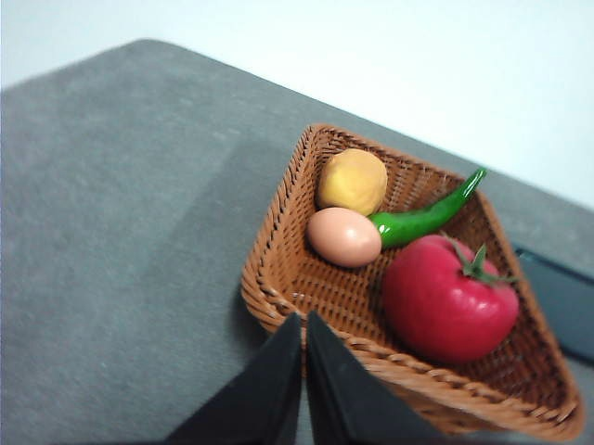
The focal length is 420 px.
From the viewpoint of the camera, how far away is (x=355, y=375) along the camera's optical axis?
8.6 cm

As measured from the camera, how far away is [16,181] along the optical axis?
11.62 inches

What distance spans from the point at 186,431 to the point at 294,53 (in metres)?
0.671

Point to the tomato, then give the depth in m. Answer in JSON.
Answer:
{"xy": [449, 302], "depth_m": 0.248}

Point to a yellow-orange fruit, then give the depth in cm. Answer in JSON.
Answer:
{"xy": [353, 181], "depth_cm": 35.2}

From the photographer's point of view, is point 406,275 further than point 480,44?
No

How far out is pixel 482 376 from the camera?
28.0 centimetres

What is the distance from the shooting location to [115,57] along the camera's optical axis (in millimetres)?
545

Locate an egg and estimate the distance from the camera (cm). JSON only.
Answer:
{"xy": [343, 237], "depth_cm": 31.2}

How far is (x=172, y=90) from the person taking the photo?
0.522 metres

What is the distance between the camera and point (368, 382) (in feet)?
0.274

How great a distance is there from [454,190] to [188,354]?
0.312 m

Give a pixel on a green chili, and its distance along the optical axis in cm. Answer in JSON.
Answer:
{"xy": [427, 218], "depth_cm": 39.3}

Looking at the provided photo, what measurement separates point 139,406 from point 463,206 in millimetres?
344

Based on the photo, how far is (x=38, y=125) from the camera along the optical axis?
0.358 meters

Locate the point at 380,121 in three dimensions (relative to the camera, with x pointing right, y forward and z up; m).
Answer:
(0.131, 0.718, 0.172)

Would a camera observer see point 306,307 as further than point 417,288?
Yes

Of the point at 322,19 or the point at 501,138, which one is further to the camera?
the point at 501,138

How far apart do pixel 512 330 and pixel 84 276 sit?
0.905 feet

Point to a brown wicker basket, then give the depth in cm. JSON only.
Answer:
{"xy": [277, 250], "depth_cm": 25.2}

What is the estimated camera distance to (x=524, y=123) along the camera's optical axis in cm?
70.0

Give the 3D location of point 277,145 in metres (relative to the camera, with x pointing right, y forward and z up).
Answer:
(-0.032, 0.504, 0.093)
